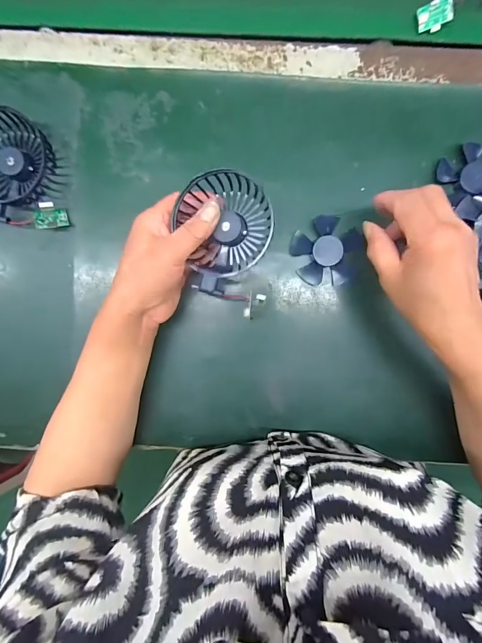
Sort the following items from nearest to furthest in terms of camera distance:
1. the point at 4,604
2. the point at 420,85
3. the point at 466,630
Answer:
the point at 466,630 → the point at 4,604 → the point at 420,85

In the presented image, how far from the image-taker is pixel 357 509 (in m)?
0.225

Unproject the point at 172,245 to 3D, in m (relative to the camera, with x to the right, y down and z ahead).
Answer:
(-0.057, -0.063, 0.269)

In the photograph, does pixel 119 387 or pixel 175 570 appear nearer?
pixel 175 570

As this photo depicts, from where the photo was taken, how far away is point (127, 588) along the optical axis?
0.643 ft

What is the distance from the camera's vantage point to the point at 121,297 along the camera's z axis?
27.1 centimetres

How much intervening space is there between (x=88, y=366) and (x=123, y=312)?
6.3cm

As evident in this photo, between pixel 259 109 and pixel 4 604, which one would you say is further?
pixel 259 109

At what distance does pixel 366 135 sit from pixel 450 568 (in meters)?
0.368

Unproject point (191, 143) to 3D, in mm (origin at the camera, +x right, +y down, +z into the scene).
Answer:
(-52, -188, 340)

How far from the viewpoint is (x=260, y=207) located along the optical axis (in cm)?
29.4

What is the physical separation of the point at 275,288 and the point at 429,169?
20.4 centimetres

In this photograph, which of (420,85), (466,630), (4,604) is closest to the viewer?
(466,630)

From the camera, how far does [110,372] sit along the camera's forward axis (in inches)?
11.46

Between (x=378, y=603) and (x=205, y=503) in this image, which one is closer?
(x=378, y=603)

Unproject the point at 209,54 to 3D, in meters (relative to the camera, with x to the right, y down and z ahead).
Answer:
(-0.033, -0.276, 0.334)

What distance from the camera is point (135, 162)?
340 millimetres

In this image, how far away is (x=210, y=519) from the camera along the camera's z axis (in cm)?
22.7

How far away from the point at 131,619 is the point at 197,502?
7.2 cm

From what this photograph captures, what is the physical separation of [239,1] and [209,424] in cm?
91.5

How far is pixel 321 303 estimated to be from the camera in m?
0.353

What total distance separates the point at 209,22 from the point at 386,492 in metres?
0.977

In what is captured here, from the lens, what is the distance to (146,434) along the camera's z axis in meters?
0.363
